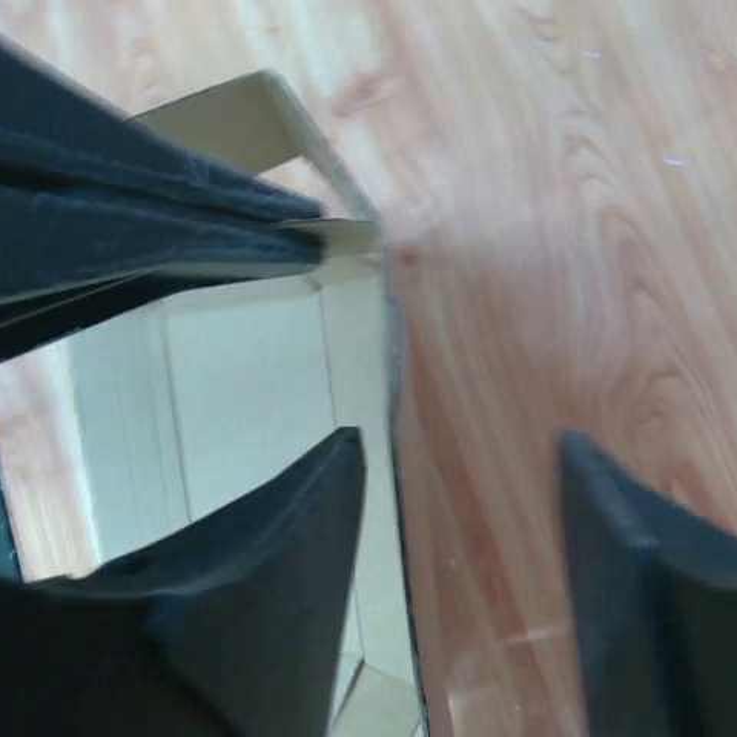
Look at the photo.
Do we move right or left to line up with the box at pixel <157, 413>? Left, that's it.
Estimate the distance from the camera to the box at pixel <157, 413>. Roughly 0.34 metres from the viewpoint.
